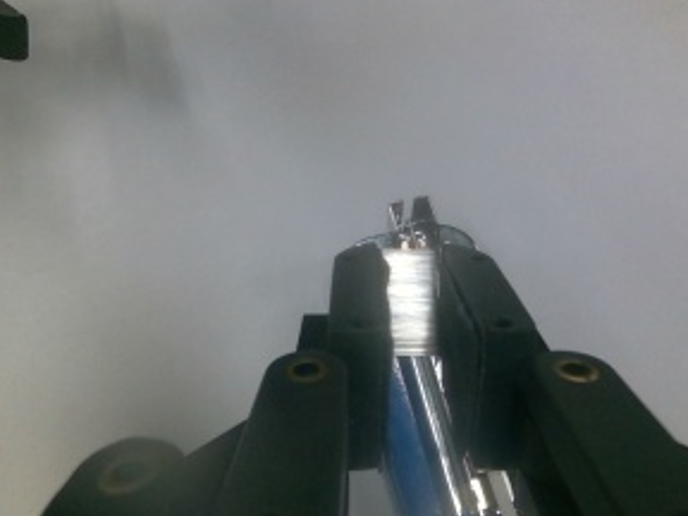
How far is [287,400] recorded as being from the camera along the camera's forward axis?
2.56 inches

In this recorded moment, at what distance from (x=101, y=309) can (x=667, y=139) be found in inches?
10.41

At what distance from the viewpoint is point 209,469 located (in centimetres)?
6.3

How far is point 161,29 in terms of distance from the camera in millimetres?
311

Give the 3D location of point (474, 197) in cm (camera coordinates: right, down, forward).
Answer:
(5.8, -2.7, 22.9)

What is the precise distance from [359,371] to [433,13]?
286 millimetres

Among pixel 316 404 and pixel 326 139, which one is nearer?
pixel 316 404

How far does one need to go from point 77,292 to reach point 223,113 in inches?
4.45

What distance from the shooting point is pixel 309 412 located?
0.063 metres

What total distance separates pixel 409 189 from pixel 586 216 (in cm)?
7.7

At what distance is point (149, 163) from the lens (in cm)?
25.2

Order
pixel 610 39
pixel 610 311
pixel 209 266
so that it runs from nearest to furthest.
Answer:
pixel 610 311 < pixel 209 266 < pixel 610 39

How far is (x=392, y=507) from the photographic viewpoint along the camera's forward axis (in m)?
0.161

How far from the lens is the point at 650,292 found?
0.652ft

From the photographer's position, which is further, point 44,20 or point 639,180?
point 44,20

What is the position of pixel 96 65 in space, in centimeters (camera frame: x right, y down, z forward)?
(-13.9, -10.8, 29.5)

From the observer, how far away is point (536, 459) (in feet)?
0.215

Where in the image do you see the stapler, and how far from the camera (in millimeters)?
(409, 316), 100 millimeters
